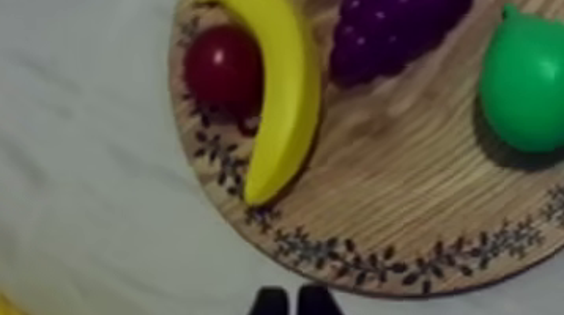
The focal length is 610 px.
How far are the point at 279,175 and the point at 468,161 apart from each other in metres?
0.110

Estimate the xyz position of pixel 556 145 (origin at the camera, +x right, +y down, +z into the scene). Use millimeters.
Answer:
(141, -6, 291)

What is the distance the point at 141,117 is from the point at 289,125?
13.5 cm

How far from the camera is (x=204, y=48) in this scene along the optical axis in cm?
36.2

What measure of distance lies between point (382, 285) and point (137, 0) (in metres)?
0.284

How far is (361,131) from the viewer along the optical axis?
14.58 inches

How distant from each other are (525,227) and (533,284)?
3.3 centimetres

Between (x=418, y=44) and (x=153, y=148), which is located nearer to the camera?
(x=418, y=44)

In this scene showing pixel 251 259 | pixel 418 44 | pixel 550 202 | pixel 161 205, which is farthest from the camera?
pixel 161 205

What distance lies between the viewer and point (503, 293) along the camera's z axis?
32.2 cm

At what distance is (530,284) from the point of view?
0.317m

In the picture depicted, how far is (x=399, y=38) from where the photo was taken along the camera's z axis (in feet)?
1.122

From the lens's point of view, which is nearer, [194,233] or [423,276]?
[423,276]

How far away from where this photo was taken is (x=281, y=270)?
373 mm

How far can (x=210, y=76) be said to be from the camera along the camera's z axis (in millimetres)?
359

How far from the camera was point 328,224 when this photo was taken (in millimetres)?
359

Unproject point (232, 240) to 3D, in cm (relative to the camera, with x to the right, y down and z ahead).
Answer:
(-3.2, 5.3, 38.8)

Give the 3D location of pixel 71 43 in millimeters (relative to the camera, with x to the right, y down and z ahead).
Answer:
(-172, -94, 473)

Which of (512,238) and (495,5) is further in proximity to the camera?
(495,5)

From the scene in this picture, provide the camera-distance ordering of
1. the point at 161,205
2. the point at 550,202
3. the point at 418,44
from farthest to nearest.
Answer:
the point at 161,205
the point at 418,44
the point at 550,202

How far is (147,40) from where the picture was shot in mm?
445

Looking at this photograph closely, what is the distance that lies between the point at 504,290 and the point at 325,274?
10.5 cm

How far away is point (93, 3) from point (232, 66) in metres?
0.184
